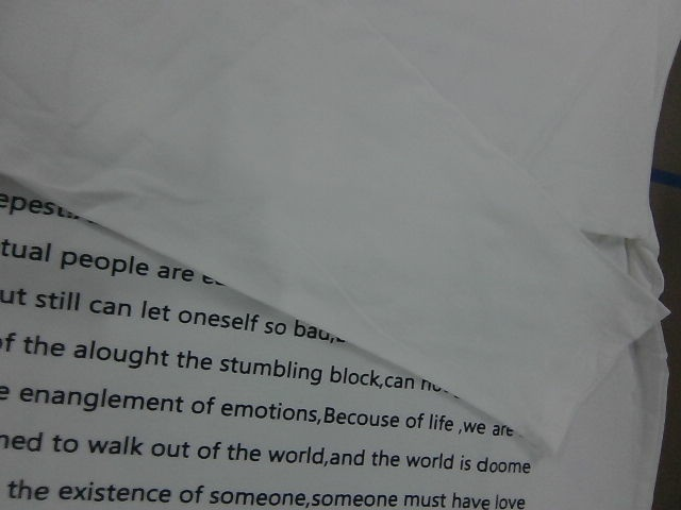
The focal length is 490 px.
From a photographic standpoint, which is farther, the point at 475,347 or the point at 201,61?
the point at 475,347

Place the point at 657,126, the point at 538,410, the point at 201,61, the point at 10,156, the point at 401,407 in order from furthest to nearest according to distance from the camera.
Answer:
the point at 657,126, the point at 538,410, the point at 401,407, the point at 201,61, the point at 10,156

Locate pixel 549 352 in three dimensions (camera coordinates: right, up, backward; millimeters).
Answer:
(134, -61, -319)

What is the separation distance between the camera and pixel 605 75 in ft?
1.13

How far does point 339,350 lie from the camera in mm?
278

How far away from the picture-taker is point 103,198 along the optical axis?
243mm

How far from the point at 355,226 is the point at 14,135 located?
175 millimetres

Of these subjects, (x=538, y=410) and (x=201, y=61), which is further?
(x=538, y=410)

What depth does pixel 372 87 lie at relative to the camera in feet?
0.95

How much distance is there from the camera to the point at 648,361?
344mm

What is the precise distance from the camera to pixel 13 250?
231 mm

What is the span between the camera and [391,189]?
290mm

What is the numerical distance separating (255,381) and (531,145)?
0.23 meters

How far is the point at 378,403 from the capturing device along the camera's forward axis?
0.28m

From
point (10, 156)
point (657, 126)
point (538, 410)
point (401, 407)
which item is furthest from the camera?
point (657, 126)

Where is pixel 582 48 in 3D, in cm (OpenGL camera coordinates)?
(16.6, 14.5, -33.9)

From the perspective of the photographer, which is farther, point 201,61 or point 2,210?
point 201,61

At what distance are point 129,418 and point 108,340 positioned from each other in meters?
0.04

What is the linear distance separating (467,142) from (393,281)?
99mm

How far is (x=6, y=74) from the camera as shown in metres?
0.23

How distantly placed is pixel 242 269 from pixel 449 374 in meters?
0.14

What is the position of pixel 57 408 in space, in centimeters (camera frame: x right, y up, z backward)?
(-13.5, -7.2, -23.5)

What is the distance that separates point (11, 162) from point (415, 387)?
0.788ft
